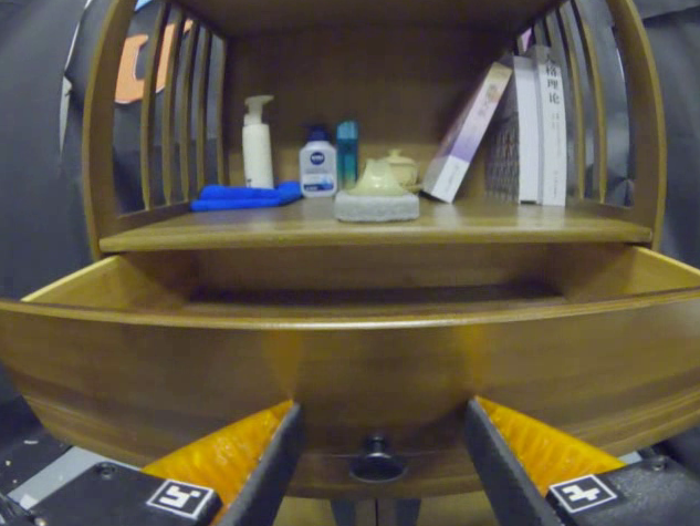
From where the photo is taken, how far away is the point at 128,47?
743 mm

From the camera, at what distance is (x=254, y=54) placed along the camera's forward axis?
52.8 cm

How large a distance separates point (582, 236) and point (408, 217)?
0.153m

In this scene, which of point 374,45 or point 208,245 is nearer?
point 208,245

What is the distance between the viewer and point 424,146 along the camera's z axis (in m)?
0.574

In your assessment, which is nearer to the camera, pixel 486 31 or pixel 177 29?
pixel 177 29

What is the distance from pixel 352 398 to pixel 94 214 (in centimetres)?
30.7

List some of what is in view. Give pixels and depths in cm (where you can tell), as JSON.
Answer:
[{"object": "blue cloth", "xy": [243, 196], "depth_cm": 47.2}, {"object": "countertop", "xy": [544, 223]}, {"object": "drawer", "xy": [367, 364], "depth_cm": 12.9}]

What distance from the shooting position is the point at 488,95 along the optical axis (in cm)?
39.8

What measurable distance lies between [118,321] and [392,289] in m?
0.350

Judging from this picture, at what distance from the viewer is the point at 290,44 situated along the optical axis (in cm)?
52.0

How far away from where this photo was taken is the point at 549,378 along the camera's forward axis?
0.129 meters

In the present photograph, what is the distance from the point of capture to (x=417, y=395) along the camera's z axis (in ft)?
0.435

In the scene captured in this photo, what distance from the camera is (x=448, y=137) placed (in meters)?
0.495

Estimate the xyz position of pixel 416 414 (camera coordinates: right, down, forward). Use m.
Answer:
(0.027, 0.073, 0.136)

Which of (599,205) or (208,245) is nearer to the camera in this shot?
(208,245)

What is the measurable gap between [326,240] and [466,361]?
0.169m

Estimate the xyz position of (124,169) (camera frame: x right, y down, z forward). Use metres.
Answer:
(-0.694, -0.320, 0.888)
